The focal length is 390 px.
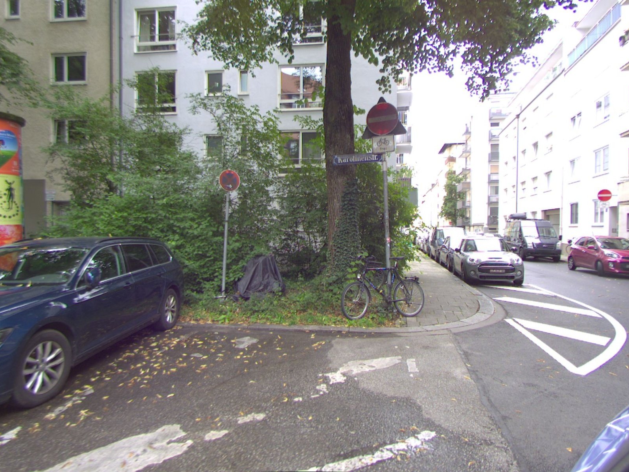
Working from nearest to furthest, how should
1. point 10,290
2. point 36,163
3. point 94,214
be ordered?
point 10,290, point 94,214, point 36,163

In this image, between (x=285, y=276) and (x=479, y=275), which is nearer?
(x=285, y=276)

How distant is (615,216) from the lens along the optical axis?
21.0 metres

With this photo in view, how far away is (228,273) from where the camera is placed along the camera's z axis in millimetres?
8079

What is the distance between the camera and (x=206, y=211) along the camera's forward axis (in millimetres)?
8449

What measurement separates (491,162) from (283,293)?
52.5 meters

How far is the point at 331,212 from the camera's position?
306 inches

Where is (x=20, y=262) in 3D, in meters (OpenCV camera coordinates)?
(-3.86, 0.34, 5.04)

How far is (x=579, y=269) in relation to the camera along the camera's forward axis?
1667cm

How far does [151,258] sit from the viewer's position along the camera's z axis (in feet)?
19.3

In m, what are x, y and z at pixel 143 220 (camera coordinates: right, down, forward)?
(-3.75, -0.33, 8.45)

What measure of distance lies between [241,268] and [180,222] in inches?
61.7

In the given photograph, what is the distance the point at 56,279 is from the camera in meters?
4.02

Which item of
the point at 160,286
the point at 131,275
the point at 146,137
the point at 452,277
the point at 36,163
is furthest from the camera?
the point at 36,163

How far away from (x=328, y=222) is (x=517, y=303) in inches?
171

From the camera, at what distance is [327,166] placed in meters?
7.82

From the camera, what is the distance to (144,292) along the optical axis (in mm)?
5334

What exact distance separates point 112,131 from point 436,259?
16.5 m

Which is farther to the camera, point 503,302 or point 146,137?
point 146,137

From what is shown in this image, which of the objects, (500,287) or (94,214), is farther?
(500,287)

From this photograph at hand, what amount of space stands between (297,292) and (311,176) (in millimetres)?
3898

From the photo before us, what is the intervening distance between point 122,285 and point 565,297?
9419 millimetres

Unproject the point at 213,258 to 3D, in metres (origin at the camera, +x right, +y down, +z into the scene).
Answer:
(-2.09, 0.45, 8.02)
